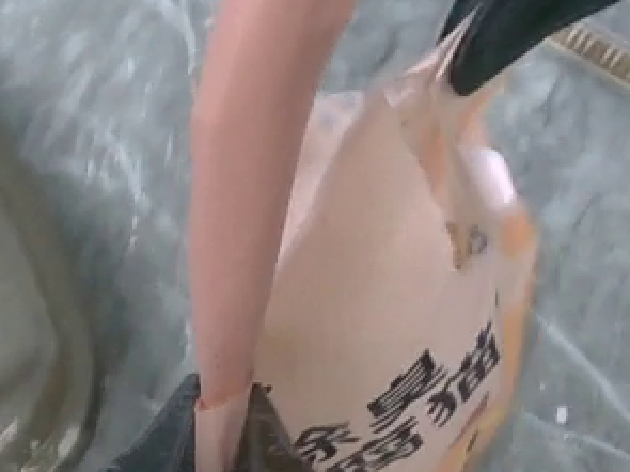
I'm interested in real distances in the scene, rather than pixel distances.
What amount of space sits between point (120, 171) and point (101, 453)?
0.147 metres

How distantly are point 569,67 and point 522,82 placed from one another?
2.6cm

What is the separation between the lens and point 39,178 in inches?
17.35

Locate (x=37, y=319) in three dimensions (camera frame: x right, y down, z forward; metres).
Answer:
(-0.115, 0.034, 0.337)

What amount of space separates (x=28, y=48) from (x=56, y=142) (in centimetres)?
6.2

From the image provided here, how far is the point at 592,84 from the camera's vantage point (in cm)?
45.3

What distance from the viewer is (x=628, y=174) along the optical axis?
43.6cm

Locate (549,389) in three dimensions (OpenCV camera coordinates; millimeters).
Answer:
(111, 73, 399)

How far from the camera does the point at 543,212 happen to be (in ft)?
1.410

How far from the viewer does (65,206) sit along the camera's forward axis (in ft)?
1.427

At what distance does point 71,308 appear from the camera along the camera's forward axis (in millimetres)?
346

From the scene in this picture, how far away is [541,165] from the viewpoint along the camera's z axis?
0.438m

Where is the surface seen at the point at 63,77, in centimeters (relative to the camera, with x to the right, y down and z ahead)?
(-13.9, -8.7, 46.1)

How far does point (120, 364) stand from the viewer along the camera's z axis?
1.332 ft

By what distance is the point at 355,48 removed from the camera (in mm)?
462
